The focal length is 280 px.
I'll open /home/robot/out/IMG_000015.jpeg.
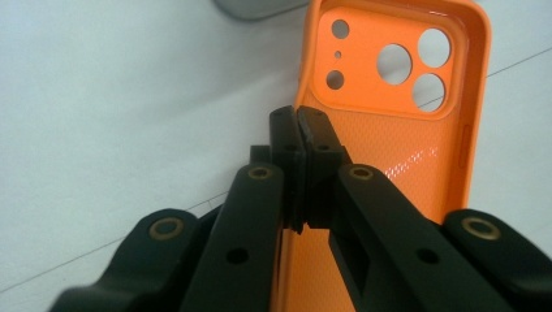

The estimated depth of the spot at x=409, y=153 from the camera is 111 millimetres.
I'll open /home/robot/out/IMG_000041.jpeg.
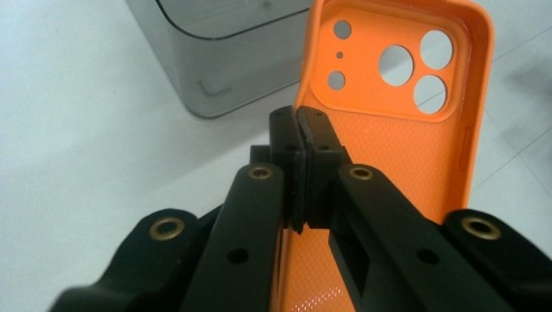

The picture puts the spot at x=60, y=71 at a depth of 208 millimetres.
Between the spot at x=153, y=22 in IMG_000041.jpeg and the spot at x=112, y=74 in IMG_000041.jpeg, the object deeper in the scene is the spot at x=112, y=74 in IMG_000041.jpeg.
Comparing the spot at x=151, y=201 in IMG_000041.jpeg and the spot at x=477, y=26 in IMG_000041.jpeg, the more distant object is the spot at x=151, y=201 in IMG_000041.jpeg.
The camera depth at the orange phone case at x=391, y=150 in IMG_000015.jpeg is 110 millimetres.
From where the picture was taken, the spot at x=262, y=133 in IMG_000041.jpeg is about 229 millimetres away.
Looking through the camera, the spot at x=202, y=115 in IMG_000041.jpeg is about 220 millimetres away.
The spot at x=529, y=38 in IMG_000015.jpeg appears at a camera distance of 170 millimetres.
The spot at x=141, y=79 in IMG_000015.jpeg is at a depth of 133 millimetres.
